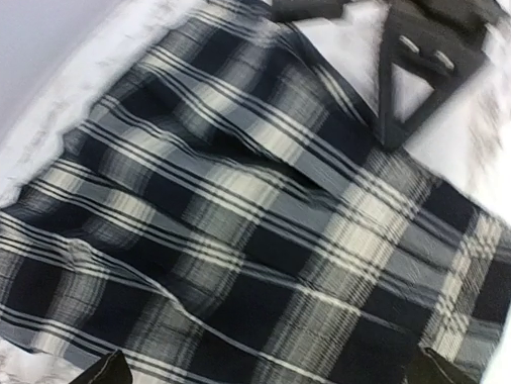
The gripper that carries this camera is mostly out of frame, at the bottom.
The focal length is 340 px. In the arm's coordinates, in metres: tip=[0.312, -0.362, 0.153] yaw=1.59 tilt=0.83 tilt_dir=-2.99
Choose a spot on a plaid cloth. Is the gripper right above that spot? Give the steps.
Plaid cloth: pixel (222, 230)
Going straight down, the gripper lands at: (296, 352)
Offset right in the image ≈ -0.045 m
Offset up in the image ≈ 0.079 m
Image right, in the arm's axes = (cos(yaw), sin(yaw)) = (cos(1.59), sin(1.59)) = (-0.019, 1.000)
Image up, in the arm's axes = (-sin(yaw), cos(yaw)) = (-1.000, -0.019)
Move = offset right × image right + offset up × image up = -0.045 × (-0.019, 1.000) + 0.079 × (-1.000, -0.019) = (-0.078, -0.047) m
Goal = tip + move = (0.312, -0.362) + (-0.078, -0.047) = (0.234, -0.409) m
Length of the move = √((-0.078)² + (-0.047)²) = 0.091 m
Lined up (within 0.02 m)? 0.091 ≥ 0.02, so no
